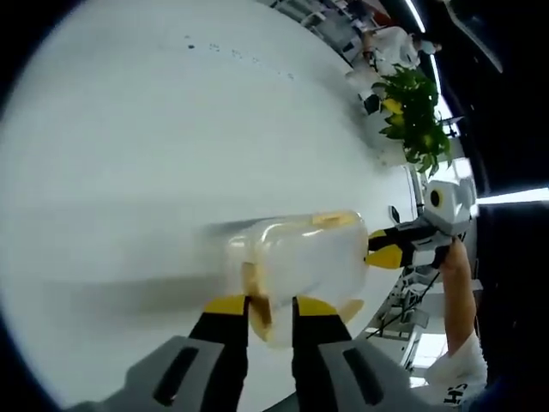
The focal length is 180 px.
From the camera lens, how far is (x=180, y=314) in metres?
0.136

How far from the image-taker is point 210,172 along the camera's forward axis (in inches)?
6.96

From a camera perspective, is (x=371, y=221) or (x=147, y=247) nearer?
(x=147, y=247)

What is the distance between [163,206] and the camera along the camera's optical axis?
5.65 inches

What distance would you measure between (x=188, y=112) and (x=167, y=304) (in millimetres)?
200

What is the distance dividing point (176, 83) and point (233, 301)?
23.8cm

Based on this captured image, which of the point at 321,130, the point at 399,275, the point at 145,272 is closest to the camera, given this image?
the point at 145,272

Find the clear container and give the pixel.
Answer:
(296, 262)

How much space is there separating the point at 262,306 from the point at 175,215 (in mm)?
110

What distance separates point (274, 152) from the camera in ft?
0.773

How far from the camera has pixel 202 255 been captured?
0.528 feet

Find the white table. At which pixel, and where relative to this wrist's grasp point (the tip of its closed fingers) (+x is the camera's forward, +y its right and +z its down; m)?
(128, 146), offset (-0.001, -0.134, -0.114)

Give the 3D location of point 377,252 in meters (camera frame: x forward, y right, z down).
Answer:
(0.189, 0.129, 0.048)

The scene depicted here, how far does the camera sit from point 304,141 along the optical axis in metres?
0.280

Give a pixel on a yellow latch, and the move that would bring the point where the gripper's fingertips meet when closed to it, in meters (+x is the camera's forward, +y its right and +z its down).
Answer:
(255, 300), offset (-0.015, -0.008, 0.008)

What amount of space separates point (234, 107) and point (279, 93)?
0.108 m

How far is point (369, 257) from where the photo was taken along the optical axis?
0.646ft

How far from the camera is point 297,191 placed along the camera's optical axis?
0.251 meters

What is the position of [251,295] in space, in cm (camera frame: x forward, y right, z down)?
(11.1, -1.3, 5.5)

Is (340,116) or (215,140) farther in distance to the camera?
(340,116)
